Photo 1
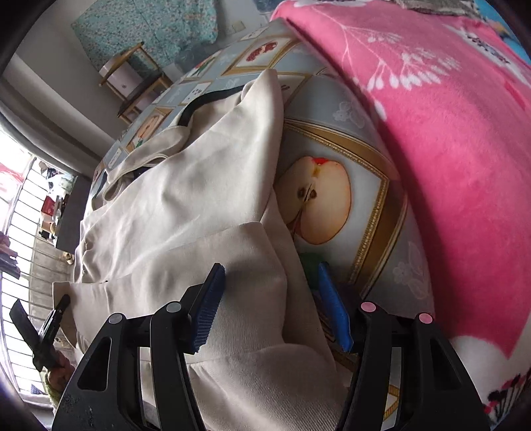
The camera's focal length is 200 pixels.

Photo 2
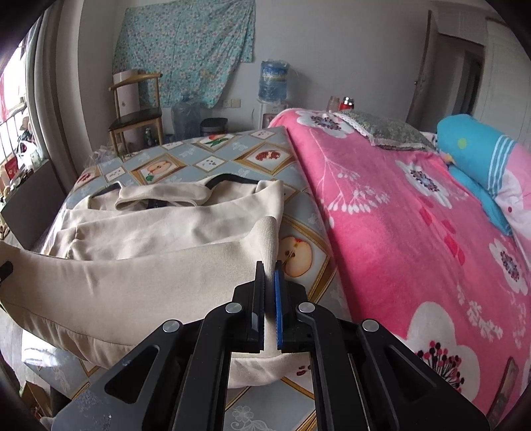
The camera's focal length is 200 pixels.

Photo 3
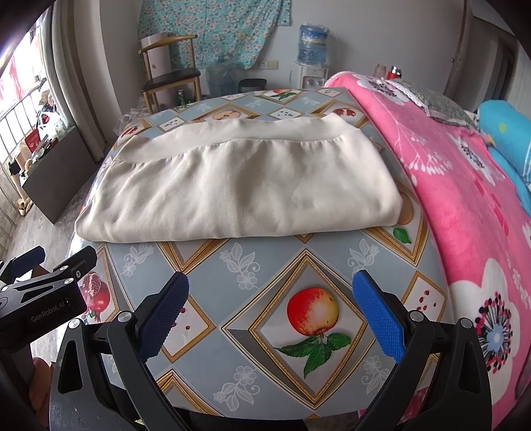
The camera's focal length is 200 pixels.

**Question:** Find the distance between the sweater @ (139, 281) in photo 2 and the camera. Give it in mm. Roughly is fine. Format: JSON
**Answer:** {"estimate_mm": 151}

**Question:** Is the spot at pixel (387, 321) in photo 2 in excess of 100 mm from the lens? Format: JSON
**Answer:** {"estimate": true}

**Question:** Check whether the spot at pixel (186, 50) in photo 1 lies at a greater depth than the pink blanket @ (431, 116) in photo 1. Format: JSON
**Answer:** {"estimate": true}

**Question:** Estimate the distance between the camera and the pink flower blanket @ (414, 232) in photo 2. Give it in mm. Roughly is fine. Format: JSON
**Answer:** {"estimate_mm": 321}

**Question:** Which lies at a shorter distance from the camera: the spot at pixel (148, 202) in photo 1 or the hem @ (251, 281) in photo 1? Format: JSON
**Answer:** {"estimate": "hem @ (251, 281) in photo 1"}

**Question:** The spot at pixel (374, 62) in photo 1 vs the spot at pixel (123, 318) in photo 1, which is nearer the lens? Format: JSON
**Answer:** {"estimate": "spot at pixel (123, 318) in photo 1"}

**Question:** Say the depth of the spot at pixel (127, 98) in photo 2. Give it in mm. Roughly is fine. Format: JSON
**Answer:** {"estimate_mm": 1205}

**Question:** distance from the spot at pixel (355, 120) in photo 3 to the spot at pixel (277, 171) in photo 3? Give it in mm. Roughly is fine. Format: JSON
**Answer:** {"estimate_mm": 288}

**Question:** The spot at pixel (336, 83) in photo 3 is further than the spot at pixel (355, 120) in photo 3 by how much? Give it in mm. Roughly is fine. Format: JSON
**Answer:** {"estimate_mm": 222}

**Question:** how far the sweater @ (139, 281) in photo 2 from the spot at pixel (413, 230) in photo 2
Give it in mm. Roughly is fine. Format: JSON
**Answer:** {"estimate_mm": 430}

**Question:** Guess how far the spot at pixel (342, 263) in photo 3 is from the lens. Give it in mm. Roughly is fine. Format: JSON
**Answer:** {"estimate_mm": 232}

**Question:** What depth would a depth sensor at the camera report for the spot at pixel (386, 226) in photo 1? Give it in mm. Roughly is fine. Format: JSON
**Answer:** {"estimate_mm": 117}

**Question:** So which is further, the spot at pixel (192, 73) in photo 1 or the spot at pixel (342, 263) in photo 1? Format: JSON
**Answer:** {"estimate": "spot at pixel (192, 73) in photo 1"}

